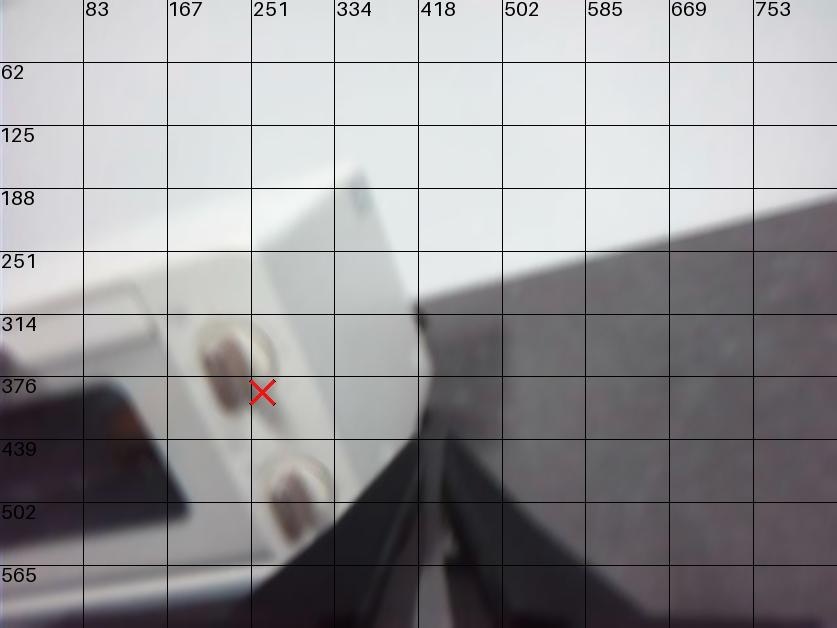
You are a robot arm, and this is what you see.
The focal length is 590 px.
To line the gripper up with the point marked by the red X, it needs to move 3 inches left.
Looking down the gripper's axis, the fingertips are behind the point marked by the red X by 6 inches.
